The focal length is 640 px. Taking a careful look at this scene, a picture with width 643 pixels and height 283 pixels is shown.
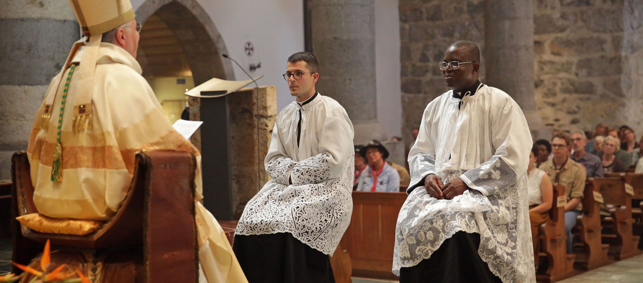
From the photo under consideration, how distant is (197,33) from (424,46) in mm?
5719

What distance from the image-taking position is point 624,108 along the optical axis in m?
11.7

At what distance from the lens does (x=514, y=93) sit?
10961 mm

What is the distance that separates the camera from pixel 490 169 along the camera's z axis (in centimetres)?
339

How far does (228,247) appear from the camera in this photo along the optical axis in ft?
8.09

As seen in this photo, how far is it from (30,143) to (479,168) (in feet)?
7.20

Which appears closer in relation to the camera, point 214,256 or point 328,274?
point 214,256

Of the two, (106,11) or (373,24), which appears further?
(373,24)

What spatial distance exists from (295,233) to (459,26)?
1000 centimetres

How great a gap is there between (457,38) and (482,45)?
19.7 inches

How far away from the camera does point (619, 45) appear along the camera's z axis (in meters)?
11.6

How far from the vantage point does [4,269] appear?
437 cm

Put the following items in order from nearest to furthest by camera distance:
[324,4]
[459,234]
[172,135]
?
[172,135] < [459,234] < [324,4]

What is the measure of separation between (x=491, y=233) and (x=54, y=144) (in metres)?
2.15

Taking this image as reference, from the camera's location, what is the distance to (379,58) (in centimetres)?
1243

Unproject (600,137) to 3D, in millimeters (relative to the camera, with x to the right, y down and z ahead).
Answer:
(3936, -50, 9039)

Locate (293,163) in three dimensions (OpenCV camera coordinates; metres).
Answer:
(-0.17, 0.13, 3.84)

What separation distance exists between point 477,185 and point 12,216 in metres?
2.22

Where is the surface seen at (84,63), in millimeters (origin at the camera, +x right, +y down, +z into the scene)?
(-840, -275, 2279)

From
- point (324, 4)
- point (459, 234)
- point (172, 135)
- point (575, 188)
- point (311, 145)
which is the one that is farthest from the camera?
point (324, 4)

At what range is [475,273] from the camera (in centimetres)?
326

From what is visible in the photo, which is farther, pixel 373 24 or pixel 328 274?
pixel 373 24

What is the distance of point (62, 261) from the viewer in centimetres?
226
